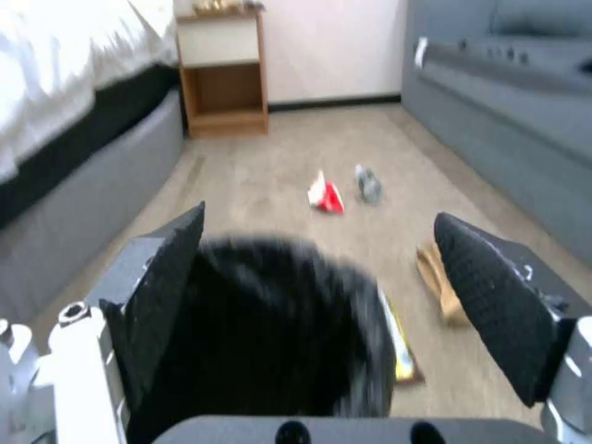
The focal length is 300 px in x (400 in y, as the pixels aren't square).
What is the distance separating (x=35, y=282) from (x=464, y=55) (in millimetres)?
1410

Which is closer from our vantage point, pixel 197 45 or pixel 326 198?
pixel 326 198

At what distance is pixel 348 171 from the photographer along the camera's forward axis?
117.8cm

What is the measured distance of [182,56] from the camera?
1402 mm

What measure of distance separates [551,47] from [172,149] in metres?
1.368

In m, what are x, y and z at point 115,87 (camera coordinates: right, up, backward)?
(-0.582, 0.321, -0.951)

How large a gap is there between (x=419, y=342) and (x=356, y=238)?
0.309 m

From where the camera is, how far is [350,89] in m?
1.823

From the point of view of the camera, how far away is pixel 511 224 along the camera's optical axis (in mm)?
869

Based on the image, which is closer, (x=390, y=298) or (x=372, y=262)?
(x=390, y=298)

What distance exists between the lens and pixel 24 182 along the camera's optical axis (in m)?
0.596

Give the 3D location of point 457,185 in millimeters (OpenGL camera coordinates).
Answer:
(564, 92, -1046)

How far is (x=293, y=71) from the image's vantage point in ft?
5.812

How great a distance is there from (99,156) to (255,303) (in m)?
0.745

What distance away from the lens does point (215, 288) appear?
358 mm

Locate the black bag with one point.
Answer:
(272, 333)

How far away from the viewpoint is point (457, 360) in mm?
557

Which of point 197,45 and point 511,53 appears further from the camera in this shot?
point 197,45
